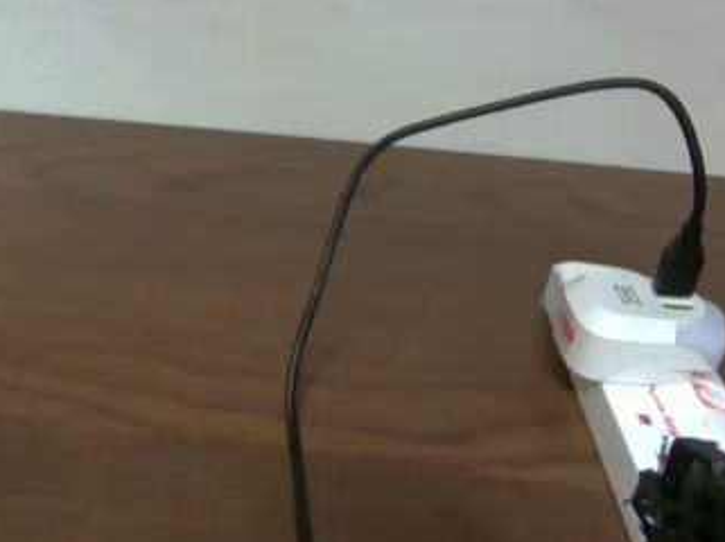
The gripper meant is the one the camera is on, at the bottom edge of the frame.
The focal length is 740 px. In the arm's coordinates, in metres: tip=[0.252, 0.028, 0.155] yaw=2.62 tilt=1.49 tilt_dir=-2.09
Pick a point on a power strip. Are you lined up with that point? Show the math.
Power strip: at (674, 412)
Spot straight below the gripper: below the image
Error right in the image ≈ 0.175 m
Error up in the image ≈ 0.173 m
Image right, in the arm's axes = (cos(yaw), sin(yaw)) = (cos(2.62), sin(2.62)) = (-0.867, 0.498)
Image up, in the arm's axes = (-sin(yaw), cos(yaw)) = (-0.498, -0.867)
Move = error right × image right + error up × image up = 0.175 × (-0.867, 0.498) + 0.173 × (-0.498, -0.867) = (-0.238, -0.063) m
Goal = tip + move = (0.252, 0.028) + (-0.238, -0.063) = (0.014, -0.035) m
Length of the move = √((-0.238)² + (-0.063)²) = 0.246 m
Lined up (within 0.02 m)? 0.246 ≥ 0.02, so no
